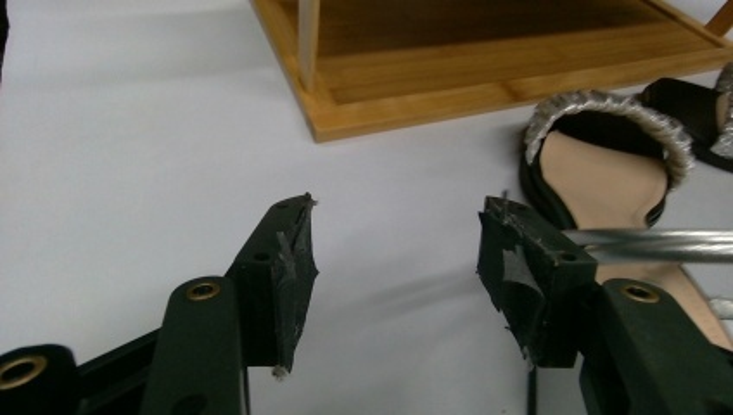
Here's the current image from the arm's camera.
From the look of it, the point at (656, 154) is 23.7 cm from the camera.
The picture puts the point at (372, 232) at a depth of 19.7 cm.
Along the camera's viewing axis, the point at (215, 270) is 17.2 cm out.
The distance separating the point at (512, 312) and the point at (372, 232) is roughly 11.3 cm.
